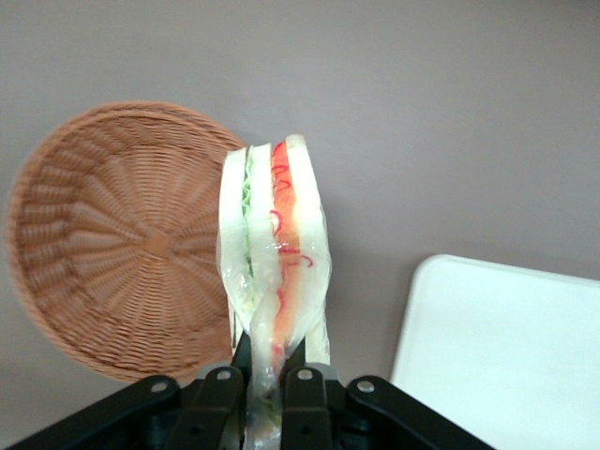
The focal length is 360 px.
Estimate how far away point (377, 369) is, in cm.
43.7
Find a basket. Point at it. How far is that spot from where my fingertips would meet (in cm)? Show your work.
Where the fingertips would meet: at (275, 346), depth ≈ 16.3 cm
Basket: at (103, 254), depth ≈ 41.1 cm
Forward = object depth - fingertip depth = 41.1 - 16.3 = 24.8 cm
Right of the fingertips ≈ -21.4 cm
Down from the fingertips ≈ -2.4 cm
Straight-line distance = √(forward² + right² + down²) = √(24.8² + (-21.4)² + (-2.4)²) = 32.8 cm
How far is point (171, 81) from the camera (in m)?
0.400
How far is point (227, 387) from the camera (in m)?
0.111
